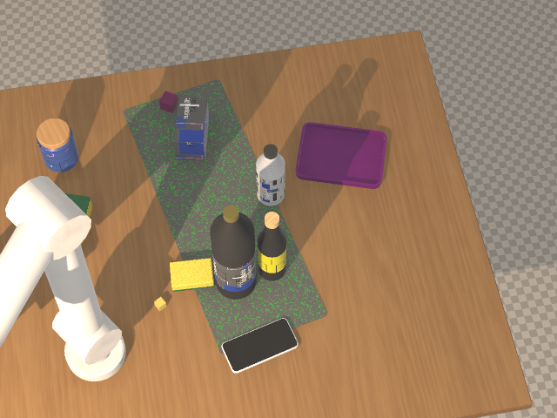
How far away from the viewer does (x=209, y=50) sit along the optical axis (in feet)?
12.194

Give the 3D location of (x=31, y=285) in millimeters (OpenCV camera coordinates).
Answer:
(-387, 120, 1725)

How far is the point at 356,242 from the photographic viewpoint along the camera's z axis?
241.6cm

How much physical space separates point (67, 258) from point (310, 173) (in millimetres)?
803

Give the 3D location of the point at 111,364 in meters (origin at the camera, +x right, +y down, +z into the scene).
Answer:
(-0.340, 0.317, 2.242)

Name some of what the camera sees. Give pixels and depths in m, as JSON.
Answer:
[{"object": "box", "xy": [191, 129], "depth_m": 2.462}, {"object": "phone", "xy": [259, 345], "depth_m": 2.290}]

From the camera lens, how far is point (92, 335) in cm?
211.9

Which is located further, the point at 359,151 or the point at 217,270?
the point at 359,151

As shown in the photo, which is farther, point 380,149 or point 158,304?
point 380,149

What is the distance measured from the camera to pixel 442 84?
143.82 inches

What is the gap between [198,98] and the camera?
250.2 cm

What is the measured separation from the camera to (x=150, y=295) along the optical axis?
235.4 centimetres

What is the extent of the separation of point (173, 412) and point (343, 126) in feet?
2.530

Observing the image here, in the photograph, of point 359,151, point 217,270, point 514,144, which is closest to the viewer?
point 217,270

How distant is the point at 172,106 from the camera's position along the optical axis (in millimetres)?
2559

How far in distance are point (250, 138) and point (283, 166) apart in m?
0.221

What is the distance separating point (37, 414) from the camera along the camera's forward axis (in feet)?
7.306

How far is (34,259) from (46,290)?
25.84 inches
